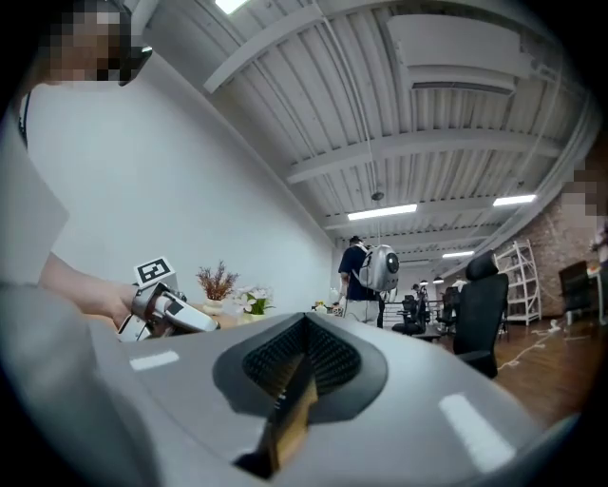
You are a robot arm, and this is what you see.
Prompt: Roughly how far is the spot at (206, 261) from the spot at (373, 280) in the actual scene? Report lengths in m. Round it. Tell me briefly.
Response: Just about 1.5 meters.

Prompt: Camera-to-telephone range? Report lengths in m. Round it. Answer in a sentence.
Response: I can't spot any telephone.

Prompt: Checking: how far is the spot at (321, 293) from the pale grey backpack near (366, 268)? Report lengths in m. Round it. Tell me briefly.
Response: About 2.5 meters.

